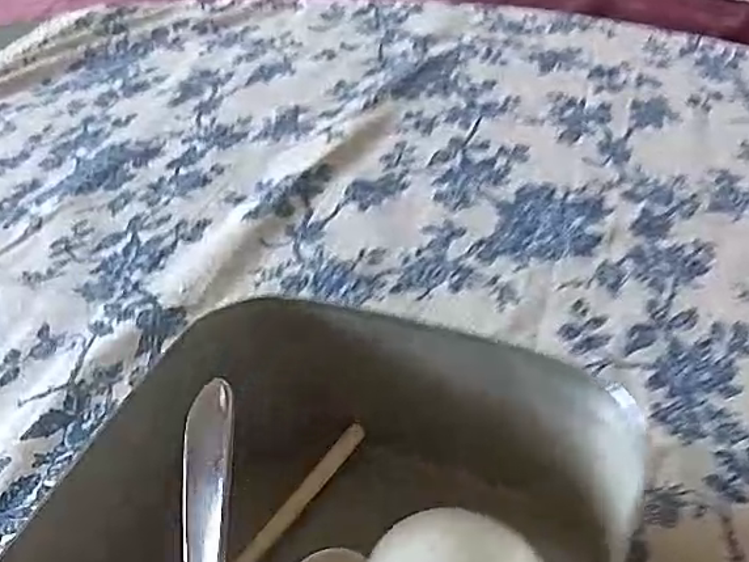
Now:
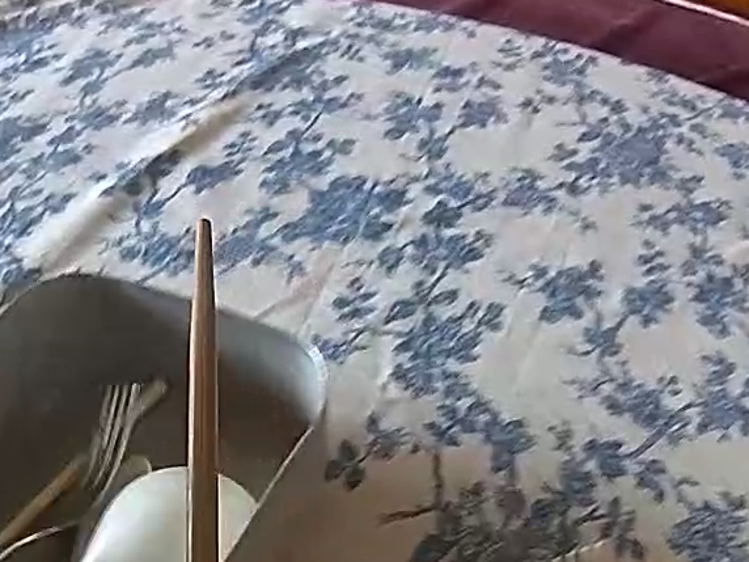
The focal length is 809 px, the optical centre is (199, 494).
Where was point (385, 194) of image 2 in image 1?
[581, 203]
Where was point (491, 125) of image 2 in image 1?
[667, 124]
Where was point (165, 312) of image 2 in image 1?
[388, 345]
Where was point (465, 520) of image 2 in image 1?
out of view
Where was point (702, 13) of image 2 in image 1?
out of view
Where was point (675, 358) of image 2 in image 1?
out of view
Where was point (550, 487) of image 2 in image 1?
out of view
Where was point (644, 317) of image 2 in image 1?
out of view
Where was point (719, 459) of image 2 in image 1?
out of view
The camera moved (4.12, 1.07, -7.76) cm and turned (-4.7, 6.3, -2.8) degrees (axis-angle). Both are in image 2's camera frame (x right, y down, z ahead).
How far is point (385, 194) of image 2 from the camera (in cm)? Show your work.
Match in image 1: (581, 203)
Lens distortion: too large to triangulate
Depth by eye ≈ 38.6 cm
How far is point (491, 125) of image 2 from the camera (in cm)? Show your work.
Match in image 1: (667, 124)
Lens distortion: too large to triangulate
Depth by eye ≈ 42.1 cm
